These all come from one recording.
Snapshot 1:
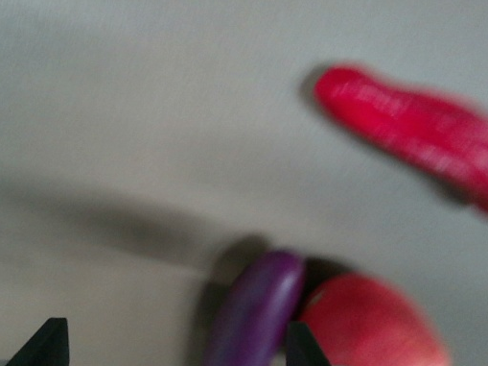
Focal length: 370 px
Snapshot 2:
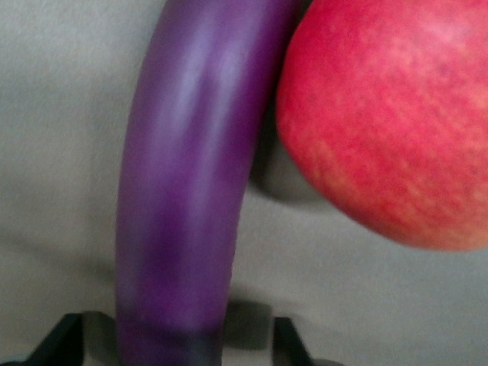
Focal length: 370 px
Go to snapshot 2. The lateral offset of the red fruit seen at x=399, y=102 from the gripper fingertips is 5 cm right.
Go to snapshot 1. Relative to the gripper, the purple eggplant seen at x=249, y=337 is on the right.
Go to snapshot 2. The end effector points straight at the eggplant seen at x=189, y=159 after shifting 1 cm right and 8 cm up.
